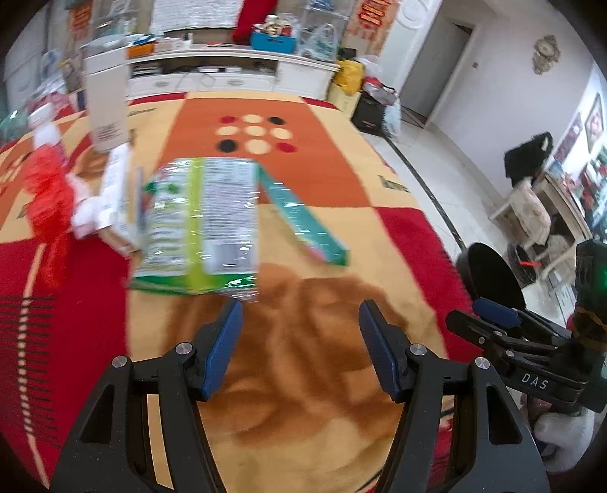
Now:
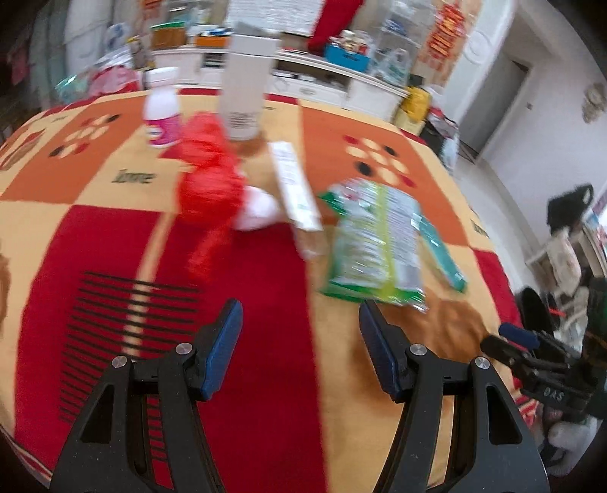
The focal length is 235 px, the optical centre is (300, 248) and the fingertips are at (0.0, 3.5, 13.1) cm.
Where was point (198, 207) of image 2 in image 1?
[38, 229]
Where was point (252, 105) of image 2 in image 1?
[112, 117]
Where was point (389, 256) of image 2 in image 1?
[196, 238]
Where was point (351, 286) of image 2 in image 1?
[151, 278]
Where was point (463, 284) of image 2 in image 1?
[343, 255]
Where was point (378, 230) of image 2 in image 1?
[182, 210]
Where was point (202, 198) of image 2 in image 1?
[35, 221]
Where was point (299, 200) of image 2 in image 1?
[107, 200]
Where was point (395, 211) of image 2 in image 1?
[220, 183]
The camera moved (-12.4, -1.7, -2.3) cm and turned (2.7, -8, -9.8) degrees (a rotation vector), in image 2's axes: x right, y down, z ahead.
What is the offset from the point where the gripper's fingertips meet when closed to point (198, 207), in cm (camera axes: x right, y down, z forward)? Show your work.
In image 1: (38, 229)
Lens distortion: too large to triangulate
Estimated depth ≈ 14.9 cm
Right of the camera ≈ -7.0 cm
Down from the camera ≈ -2.8 cm
From the fingertips = (right, down, depth) − fingertips = (-7.0, -2.8, 14.9) − (0.0, 3.5, 13.1) = (-7.0, -6.3, 1.8) cm
Between the fingers? no
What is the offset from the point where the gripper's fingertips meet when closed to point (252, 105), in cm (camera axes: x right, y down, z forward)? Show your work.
In image 1: (112, 117)
Lens distortion: too large to triangulate
Estimated depth ≈ 26.0 cm
Right of the camera ≈ -6.2 cm
Down from the camera ≈ -18.5 cm
From the fingertips = (right, down, depth) − fingertips = (-6.2, -18.5, 26.0) − (0.0, 3.5, 13.1) = (-6.2, -22.0, 12.9) cm
Between the fingers? no
